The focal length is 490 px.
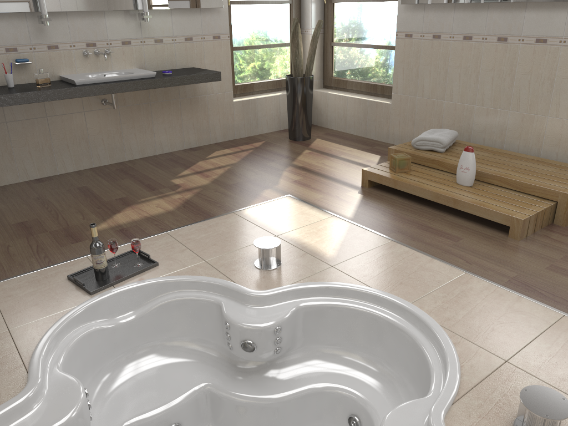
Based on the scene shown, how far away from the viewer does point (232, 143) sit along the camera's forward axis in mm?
5094

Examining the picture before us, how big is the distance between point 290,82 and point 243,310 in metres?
3.12

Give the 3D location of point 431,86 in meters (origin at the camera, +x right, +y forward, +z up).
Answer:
(1.33, 4.44, 1.14)

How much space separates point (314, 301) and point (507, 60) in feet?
8.76

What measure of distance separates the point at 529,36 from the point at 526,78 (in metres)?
0.30

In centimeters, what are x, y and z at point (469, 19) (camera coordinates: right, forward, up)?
(151, 400, 158)

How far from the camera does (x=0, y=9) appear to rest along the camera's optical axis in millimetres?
3573

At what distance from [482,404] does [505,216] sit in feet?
4.95

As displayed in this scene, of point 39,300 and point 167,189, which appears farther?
point 167,189

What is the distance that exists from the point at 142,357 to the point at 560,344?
6.41 feet

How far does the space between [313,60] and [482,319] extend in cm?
336

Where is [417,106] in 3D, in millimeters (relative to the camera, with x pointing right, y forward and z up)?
(1251, 4614, 996)

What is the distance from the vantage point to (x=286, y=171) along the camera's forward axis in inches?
166

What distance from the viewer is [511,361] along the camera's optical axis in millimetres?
1941

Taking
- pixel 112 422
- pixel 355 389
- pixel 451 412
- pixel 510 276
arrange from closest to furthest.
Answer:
pixel 451 412 < pixel 112 422 < pixel 355 389 < pixel 510 276

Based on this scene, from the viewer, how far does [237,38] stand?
5.14 m

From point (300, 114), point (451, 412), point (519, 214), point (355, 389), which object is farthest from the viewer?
point (300, 114)

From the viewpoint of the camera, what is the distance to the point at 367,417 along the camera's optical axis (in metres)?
2.26

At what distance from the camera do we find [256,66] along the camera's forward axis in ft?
17.7

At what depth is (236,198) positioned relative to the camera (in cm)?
365

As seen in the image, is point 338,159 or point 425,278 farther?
point 338,159

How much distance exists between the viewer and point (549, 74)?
11.9ft

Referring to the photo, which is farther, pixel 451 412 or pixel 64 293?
pixel 64 293
